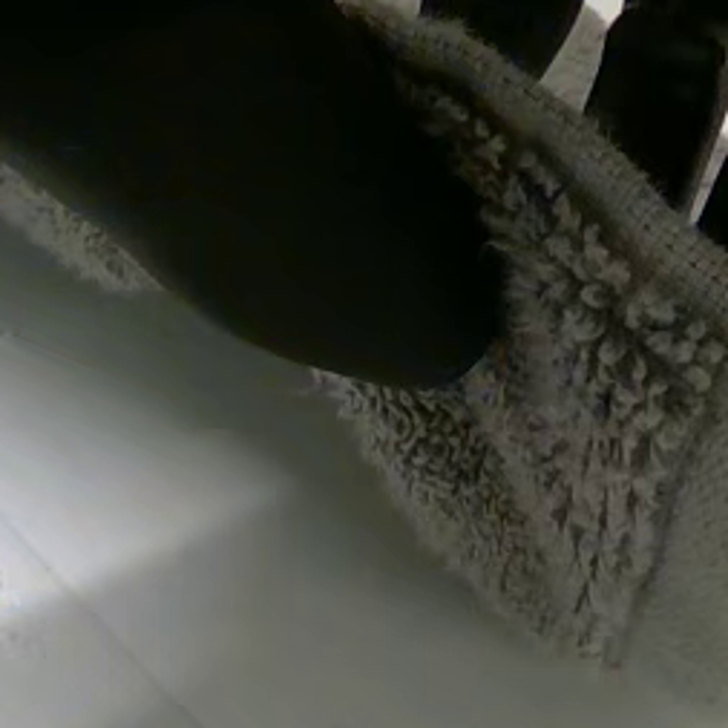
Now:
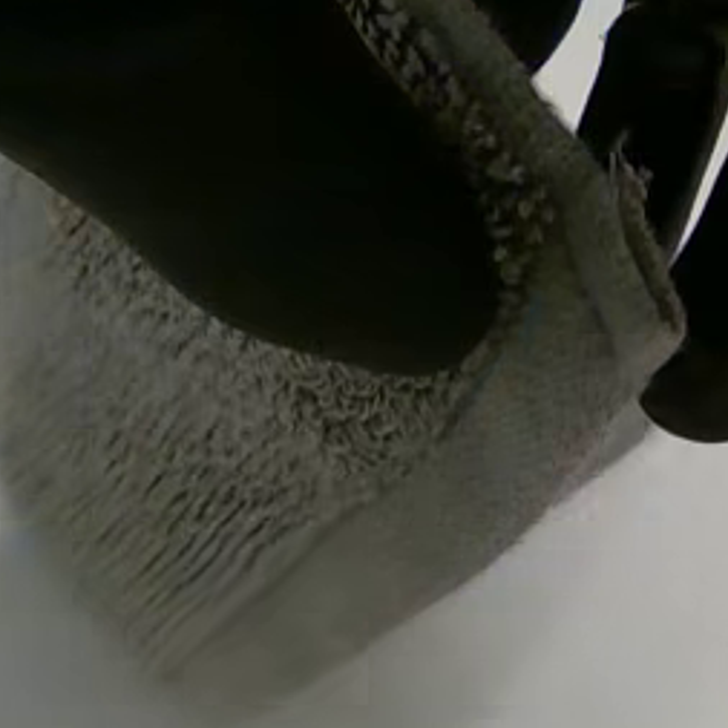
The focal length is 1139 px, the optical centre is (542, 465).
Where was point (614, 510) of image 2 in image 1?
out of view
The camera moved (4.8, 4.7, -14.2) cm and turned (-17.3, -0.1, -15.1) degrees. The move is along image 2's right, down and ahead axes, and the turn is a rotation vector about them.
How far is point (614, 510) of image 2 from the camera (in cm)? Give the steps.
Same point in image 1: out of view, so can't triangulate
Estimated depth ~ 35.5 cm
